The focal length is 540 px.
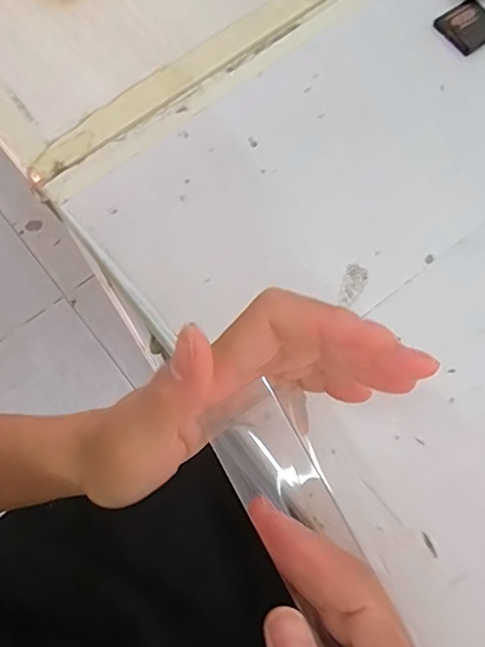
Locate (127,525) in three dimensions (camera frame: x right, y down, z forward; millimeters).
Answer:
(-98, 173, 445)

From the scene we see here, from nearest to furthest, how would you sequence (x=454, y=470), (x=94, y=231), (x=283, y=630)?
(x=283, y=630) → (x=454, y=470) → (x=94, y=231)

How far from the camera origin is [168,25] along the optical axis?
39.4cm

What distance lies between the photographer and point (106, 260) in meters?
0.333

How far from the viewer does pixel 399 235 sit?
33.7 centimetres

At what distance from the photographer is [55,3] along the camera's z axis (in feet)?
1.300

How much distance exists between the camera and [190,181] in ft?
1.141

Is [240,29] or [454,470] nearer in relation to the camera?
[454,470]

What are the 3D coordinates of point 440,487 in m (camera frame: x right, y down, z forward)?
(0.104, 0.087, 0.282)

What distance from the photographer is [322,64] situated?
1.257 feet

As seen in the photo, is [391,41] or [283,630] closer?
[283,630]

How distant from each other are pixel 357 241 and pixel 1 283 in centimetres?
103.8

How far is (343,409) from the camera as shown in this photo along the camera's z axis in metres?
0.294

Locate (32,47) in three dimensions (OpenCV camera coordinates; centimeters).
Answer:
(-14.3, -18.5, 38.5)

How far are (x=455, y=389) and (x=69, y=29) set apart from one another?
344mm

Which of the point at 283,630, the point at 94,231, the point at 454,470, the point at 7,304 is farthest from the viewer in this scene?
the point at 7,304

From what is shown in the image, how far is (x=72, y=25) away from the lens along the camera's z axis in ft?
1.282

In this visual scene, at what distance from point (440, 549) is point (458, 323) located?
12.6 centimetres

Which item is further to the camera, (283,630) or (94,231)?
(94,231)

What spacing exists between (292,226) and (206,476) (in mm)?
234

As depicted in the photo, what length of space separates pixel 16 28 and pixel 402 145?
27.3 centimetres

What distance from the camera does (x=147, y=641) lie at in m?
0.365

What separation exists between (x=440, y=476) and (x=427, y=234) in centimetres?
14.4
